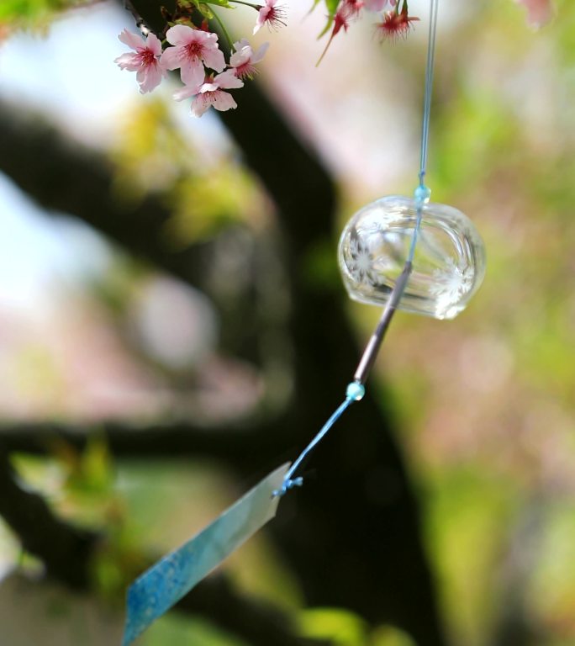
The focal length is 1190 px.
> Depth estimate for the pink cherry blossom at [211, 93], please. (in inches) No need to be exact.
About 22 inches from the camera.
> Between the glass bell at [431, 259] and the pink cherry blossom at [211, 93], how far is it? (in inches) No need to be exact.
About 6 inches apart.
> Give me the range from the camera to the blue paper strip. (in inches) No need to be exact.
It's roughly 24 inches from the lens.
> If you stretched a string from point [421, 267] straight to the blue paper strip at [199, 555], how long would it be? (in inches) No need to be exact.
The distance is about 8 inches.
> camera to point [374, 256] distance pls
(in inches) No need to be exact.
It's 26 inches away.
> What is the depth value of point [453, 274]? (in inches) No need to be exact.
Point [453, 274] sits about 25 inches away.
> I'd like to know the distance between point [374, 256] and point [232, 519]. (in inches) No need to be exact.
6 inches
